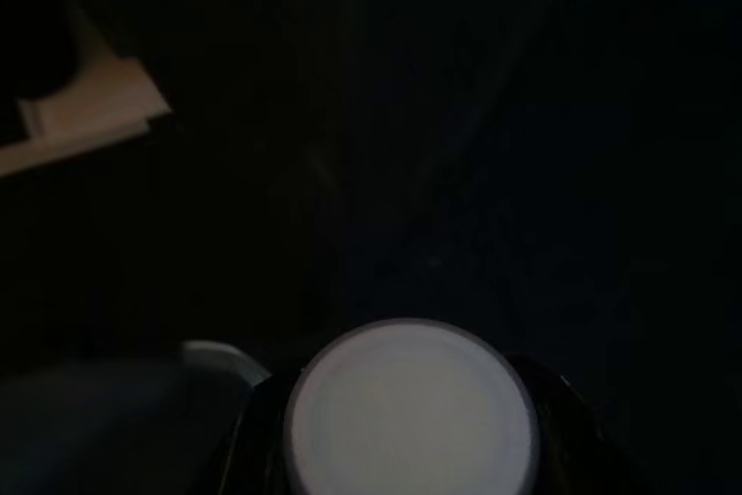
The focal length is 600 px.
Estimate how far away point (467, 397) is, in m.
0.077
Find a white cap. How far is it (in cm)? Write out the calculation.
Position in the image: (411, 426)
Edge pixels: (287, 459), (536, 459)
Span in the image = 536 - 287 = 249 px
True span ≈ 3.0 cm
Distance from the camera = focal length * true span / span in the image = 600 * 3.0 / 249 = 7.2 cm
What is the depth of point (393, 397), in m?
0.077
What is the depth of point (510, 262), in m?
0.652
